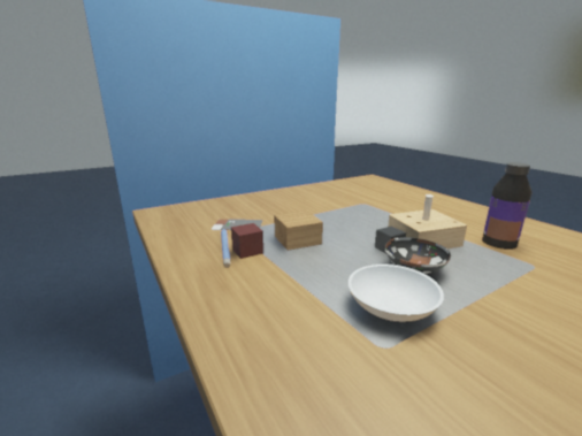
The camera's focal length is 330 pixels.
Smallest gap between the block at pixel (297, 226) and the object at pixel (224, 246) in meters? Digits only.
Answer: 0.079
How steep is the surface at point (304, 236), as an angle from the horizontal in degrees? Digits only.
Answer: 90
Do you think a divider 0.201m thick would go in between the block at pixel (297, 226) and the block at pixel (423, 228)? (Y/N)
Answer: N
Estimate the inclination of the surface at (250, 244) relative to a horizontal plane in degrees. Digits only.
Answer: 90
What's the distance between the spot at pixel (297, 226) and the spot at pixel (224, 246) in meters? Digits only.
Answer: 0.115
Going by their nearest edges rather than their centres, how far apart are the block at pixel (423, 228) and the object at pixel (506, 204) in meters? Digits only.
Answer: 0.042
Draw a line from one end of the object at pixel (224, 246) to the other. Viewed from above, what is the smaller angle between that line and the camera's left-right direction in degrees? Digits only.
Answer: 77
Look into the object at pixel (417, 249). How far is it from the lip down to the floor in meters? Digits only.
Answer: 0.025
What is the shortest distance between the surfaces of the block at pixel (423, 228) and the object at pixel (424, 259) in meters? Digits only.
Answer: 0.008
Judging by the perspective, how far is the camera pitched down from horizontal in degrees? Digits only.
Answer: 20
